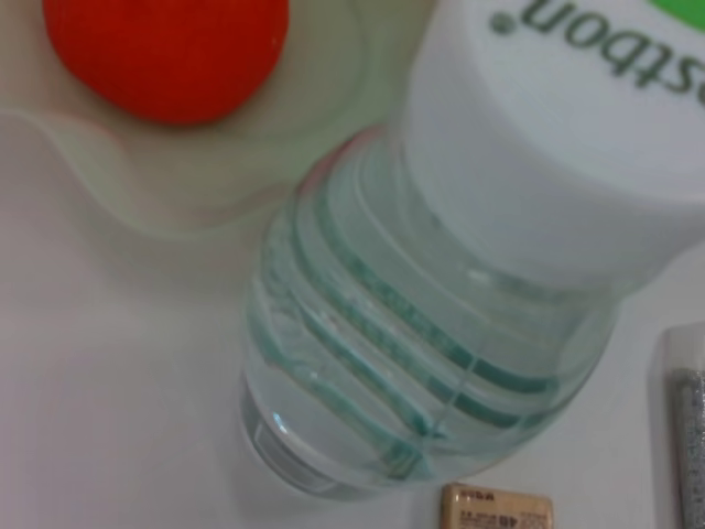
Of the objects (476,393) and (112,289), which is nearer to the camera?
(476,393)

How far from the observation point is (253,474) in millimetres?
205

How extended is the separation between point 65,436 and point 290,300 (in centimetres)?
13.5

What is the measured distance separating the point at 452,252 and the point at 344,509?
156 mm

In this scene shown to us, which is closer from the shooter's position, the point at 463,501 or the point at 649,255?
the point at 649,255

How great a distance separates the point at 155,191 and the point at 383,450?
6.18 inches

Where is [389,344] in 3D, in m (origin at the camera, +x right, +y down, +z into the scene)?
(0.006, 0.010, 0.087)

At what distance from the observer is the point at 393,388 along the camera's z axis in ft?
0.303

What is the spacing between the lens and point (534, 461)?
220 mm

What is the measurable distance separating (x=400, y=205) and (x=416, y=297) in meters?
0.012

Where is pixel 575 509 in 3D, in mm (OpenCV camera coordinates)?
(74, 78, 217)

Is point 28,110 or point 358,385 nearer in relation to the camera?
point 358,385

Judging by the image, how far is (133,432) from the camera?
204mm

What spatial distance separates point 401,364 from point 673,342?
192mm

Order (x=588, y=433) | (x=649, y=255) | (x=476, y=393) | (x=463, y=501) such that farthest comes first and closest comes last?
1. (x=588, y=433)
2. (x=463, y=501)
3. (x=476, y=393)
4. (x=649, y=255)

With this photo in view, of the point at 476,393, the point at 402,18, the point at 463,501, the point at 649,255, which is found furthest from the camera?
the point at 402,18

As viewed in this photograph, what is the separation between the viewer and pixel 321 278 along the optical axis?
0.298 ft

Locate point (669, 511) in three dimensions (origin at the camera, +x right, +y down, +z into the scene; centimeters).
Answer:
(10.6, 8.0, 22.1)

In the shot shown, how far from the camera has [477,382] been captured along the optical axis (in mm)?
87

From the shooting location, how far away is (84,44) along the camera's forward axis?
0.691 feet

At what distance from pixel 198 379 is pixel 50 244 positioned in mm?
67

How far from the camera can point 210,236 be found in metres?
0.231

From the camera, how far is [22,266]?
217mm
